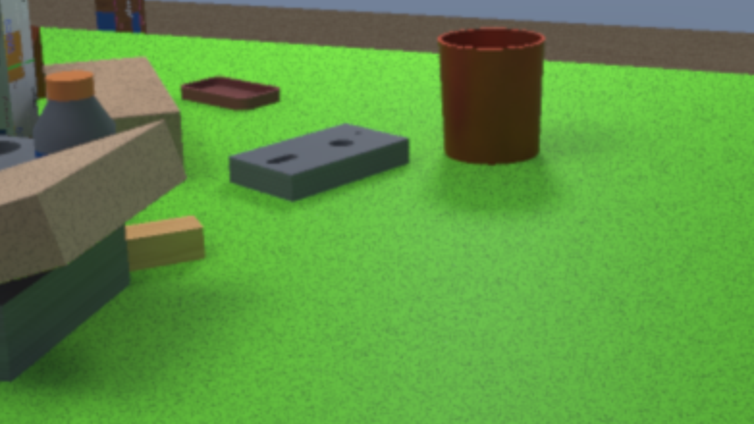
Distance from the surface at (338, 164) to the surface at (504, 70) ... 15 cm
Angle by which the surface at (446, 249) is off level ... 0 degrees
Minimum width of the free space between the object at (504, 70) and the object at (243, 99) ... 22 cm
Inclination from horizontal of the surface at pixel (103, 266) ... 90 degrees
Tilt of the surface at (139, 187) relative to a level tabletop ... 71 degrees
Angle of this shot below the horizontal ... 19 degrees
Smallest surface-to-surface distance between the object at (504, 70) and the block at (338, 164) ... 3 cm
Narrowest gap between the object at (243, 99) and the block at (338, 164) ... 16 cm
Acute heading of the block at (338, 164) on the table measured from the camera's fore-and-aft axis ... 45 degrees
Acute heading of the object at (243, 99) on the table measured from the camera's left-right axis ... 41 degrees
